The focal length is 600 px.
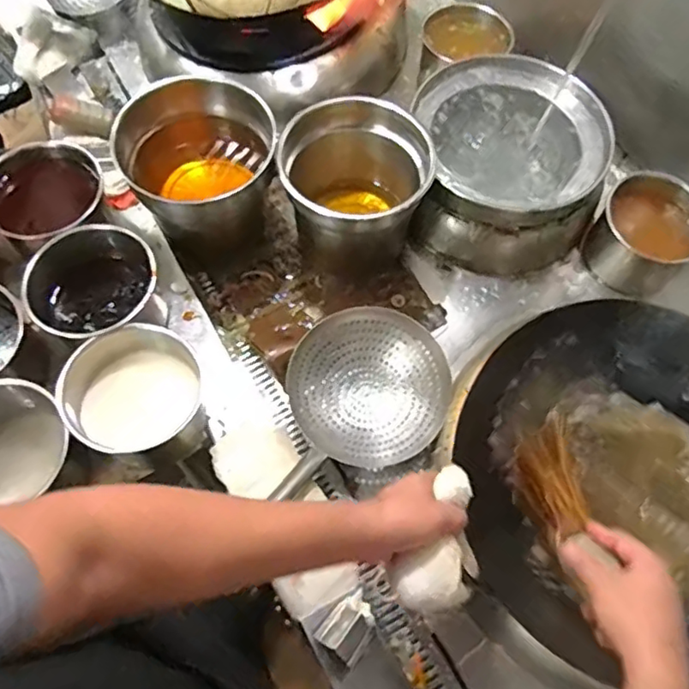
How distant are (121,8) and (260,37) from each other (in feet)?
1.202

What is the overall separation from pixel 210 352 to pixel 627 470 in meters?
0.589

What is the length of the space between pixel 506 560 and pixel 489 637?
4.11 inches

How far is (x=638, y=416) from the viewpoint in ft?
2.468

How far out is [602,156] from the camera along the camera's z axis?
3.080ft

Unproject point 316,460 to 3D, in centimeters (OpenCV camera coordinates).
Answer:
(-3.7, 15.5, 79.4)

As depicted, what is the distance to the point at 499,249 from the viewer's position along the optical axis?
967 mm

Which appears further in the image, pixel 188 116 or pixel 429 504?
pixel 188 116

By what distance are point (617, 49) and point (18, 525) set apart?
1103mm

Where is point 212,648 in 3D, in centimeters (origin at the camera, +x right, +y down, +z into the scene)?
(-18.0, 41.6, 81.6)

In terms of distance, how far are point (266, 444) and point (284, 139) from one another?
1.441 feet

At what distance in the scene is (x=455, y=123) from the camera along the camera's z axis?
936mm

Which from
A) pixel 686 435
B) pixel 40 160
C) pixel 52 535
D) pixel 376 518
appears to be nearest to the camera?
pixel 52 535

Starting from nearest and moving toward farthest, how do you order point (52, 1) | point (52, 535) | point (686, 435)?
point (52, 535) < point (686, 435) < point (52, 1)

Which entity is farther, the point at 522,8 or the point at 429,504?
the point at 522,8

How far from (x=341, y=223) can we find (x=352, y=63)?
38.7cm

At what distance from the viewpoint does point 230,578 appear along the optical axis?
460 mm

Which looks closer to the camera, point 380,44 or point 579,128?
point 579,128

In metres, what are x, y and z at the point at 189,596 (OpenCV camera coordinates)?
(-0.115, 0.187, 0.443)

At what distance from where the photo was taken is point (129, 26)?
3.802 feet

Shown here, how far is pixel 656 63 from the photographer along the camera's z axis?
0.960 m

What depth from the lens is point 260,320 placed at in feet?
3.093

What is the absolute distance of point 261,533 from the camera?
18.43 inches
